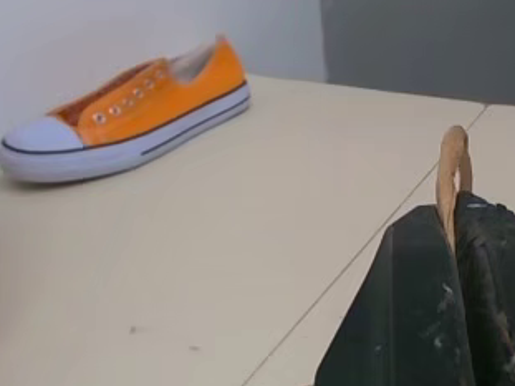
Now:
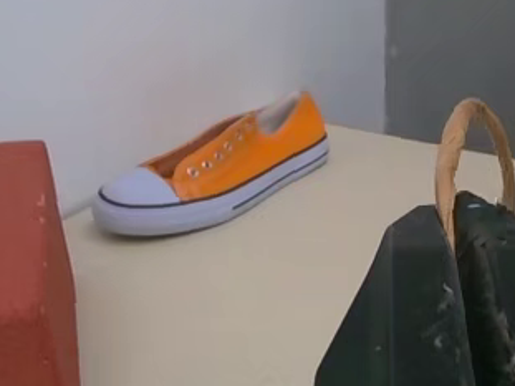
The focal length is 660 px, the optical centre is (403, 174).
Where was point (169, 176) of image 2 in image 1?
[75, 123]
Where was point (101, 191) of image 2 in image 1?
[4, 140]
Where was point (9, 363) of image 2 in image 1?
out of view
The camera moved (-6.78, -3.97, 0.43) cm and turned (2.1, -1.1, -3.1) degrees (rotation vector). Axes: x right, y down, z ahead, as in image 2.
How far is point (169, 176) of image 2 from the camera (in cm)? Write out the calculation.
In image 1: (75, 123)
Lens distortion: small
Corrected for the turn = (75, 123) rotated by (-2.1, 1.1, 3.1) degrees = (94, 131)
Disparity in x = 94 - 169 = -75 px
Pixels from centre = 94 - 403 = -309 px
Depth = (focal length × move right - pixels from centre × move ahead) / disparity = (660 × (-6.78) - (-309) × 0.43) / (-75) = (-4474.8 - (-132.87)) / (-75) = -4341.93 / (-75) = 57.9 cm
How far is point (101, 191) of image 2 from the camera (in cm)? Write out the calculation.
In image 1: (4, 140)
Lens distortion: too large to triangulate
Estimated depth ≈ 54.7 cm
